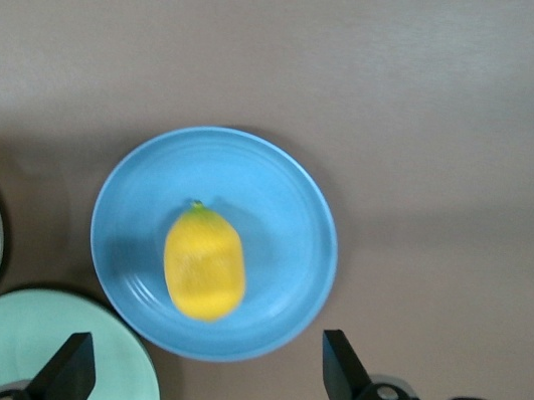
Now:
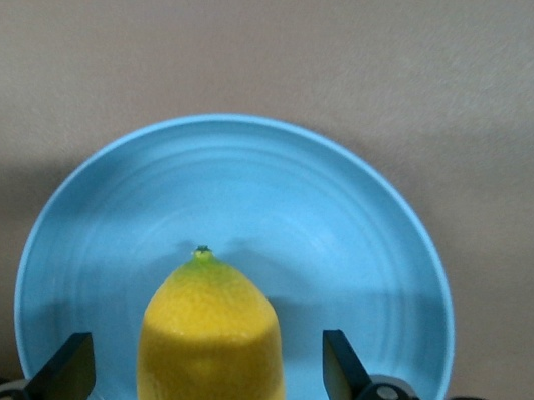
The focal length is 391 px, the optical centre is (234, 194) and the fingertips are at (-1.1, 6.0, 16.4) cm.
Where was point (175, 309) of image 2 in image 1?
[183, 232]
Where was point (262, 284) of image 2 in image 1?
[232, 222]
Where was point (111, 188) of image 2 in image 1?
[144, 167]
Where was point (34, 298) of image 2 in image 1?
[101, 233]
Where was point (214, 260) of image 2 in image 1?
[204, 208]
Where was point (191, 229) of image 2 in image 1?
[191, 190]
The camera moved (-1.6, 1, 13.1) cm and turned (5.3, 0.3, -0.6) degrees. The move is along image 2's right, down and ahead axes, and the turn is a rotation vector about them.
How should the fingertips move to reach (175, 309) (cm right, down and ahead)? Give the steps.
Same point in image 1: (183, 232)
Lens distortion: small
Corrected for the turn = (183, 232) rotated by (-5.3, -0.3, 0.6) degrees = (180, 268)
Parallax in y = 268 - 309 = -41 px
Pixels from centre = 268 - 194 = 74 px
Depth = (focal length · move down - pixels from centre · move ahead) / parallax = (391 · 1 - 74 · 13.1) / (-41) = (391 - 969.4) / (-41) = -578.4 / (-41) = 14.1 cm
Right of the camera = (x - centre x) · depth / focal length = (175 - 234) · 14.1 / 391 = -2.1 cm
Down from the camera = (y - centre y) · depth / focal length = (309 - 194) · 14.1 / 391 = 4.1 cm
Offset = (right, down, depth) - fingertips = (-2.1, 4.1, 14.1) - (-1.1, 6.0, 16.4) = (-1.0, -1.9, -2.3) cm
Would closing now pinch that exact spot? no
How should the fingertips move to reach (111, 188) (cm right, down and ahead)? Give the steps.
Same point in image 1: (144, 167)
Lens distortion: small
Corrected for the turn = (144, 167) rotated by (-5.3, -0.3, 0.6) degrees = (142, 202)
Parallax in x = 142 - 111 = 31 px
Pixels from centre = 142 - 234 = -92 px
Depth = (focal length · move right - pixels from centre · move ahead) / parallax = (391 · (-1.6) - (-92) · 13.1) / 31 = (-625.6 - (-1205.2)) / 31 = 579.6 / 31 = 18.7 cm
Right of the camera = (x - centre x) · depth / focal length = (111 - 234) · 18.7 / 391 = -5.9 cm
Down from the camera = (y - centre y) · depth / focal length = (188 - 194) · 18.7 / 391 = -0.3 cm
Offset = (right, down, depth) - fingertips = (-5.9, -0.3, 18.7) - (-1.1, 6.0, 16.4) = (-4.8, -6.3, 2.3) cm
Would closing now pinch that exact spot? no
